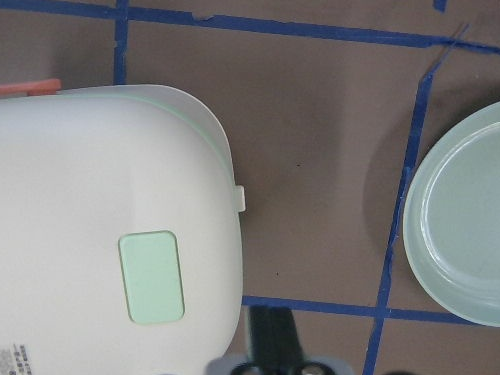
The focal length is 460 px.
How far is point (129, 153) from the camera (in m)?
0.20
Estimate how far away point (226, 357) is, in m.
0.13
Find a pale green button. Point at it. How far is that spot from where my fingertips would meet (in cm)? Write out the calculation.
Where the fingertips would meet: at (269, 338), depth ~ 16.0 cm
Pale green button: at (148, 253), depth ~ 20.8 cm
Ahead = object depth - fingertip depth = 20.8 - 16.0 = 4.8 cm
Right of the fingertips ~ -5.1 cm
Down from the fingertips ~ -2.0 cm
Distance = sqrt(ahead**2 + right**2 + down**2) = sqrt(4.8**2 + (-5.1)**2 + (-2.0)**2) = 7.3 cm
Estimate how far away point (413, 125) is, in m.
0.38
